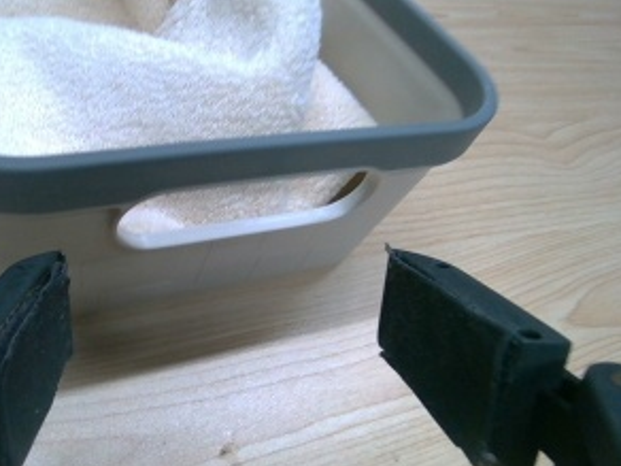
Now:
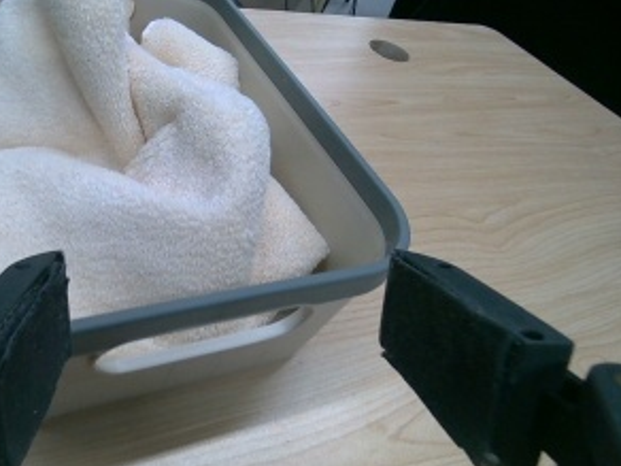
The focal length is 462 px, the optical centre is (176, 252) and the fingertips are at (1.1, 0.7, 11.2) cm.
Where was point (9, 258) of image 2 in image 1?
[14, 130]
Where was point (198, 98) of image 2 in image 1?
out of view
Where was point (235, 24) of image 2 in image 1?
out of view
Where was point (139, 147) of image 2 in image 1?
[165, 11]
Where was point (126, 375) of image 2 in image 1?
[154, 253]
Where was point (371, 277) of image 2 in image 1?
[454, 136]
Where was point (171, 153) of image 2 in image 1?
[205, 12]
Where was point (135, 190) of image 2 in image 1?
[162, 45]
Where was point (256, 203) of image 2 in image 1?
[307, 65]
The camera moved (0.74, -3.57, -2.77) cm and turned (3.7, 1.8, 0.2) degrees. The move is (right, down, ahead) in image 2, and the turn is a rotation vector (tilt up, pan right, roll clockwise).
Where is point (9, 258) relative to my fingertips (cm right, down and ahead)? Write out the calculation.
In image 1: (14, 130)
Lens distortion: small
Without the rotation = (14, 130) rotated by (-3.7, -1.8, -0.2) degrees = (0, 161)
Parallax in y = 161 - 258 = -97 px
Pixels from centre = 161 - 252 = -91 px
Depth = (focal length · move down - pixels from centre · move ahead) / parallax = (462 · (-3.57) - (-91) · (-2.77)) / (-97) = (-1649.34 - 252.07) / (-97) = -1901.41 / (-97) = 19.6 cm
Right of the camera = (x - centre x) · depth / focal length = (9 - 176) · 19.6 / 462 = -7.1 cm
Down from the camera = (y - centre y) · depth / focal length = (258 - 252) · 19.6 / 462 = 0.3 cm
Offset = (right, down, depth) - fingertips = (-7.1, 0.3, 19.6) - (1.1, 0.7, 11.2) = (-8.2, -0.4, 8.4) cm
Would closing now pinch that exact spot? no
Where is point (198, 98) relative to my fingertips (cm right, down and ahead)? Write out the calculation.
In image 1: out of view, so can't triangulate
Estimated depth ≈ 20.3 cm
Right of the camera = (x - centre x) · depth / focal length = (198 - 176) · 20.3 / 462 = 1.0 cm
Down from the camera = (y - centre y) · depth / focal length = (98 - 252) · 20.3 / 462 = -6.8 cm
Offset = (right, down, depth) - fingertips = (1.0, -6.8, 20.3) - (1.1, 0.7, 11.2) = (-0.1, -7.5, 9.1) cm
Would closing now pinch that exact spot? no
